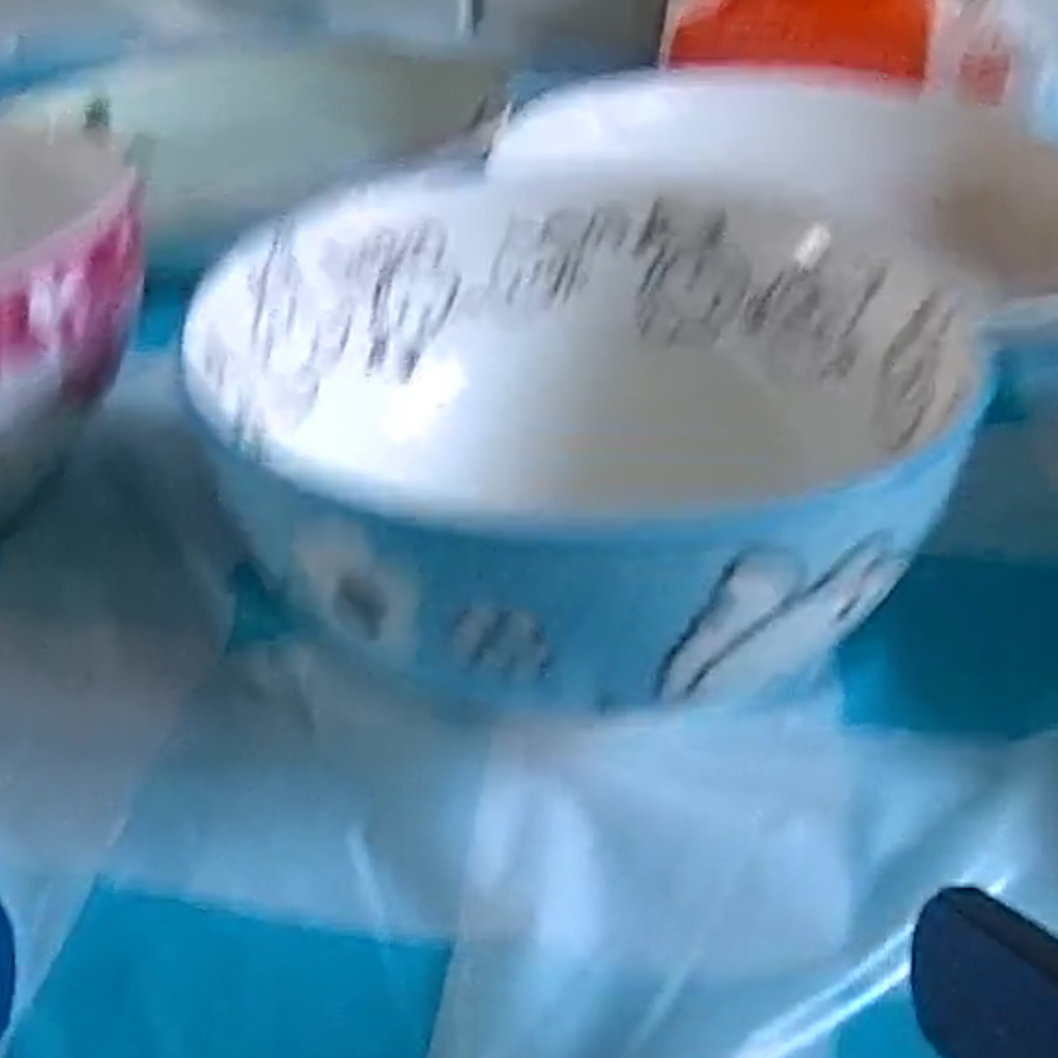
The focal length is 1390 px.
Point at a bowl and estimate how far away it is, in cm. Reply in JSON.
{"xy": [572, 442], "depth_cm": 24.8}
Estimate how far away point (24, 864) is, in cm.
19.1
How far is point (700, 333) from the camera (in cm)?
24.7
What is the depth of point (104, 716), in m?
0.217
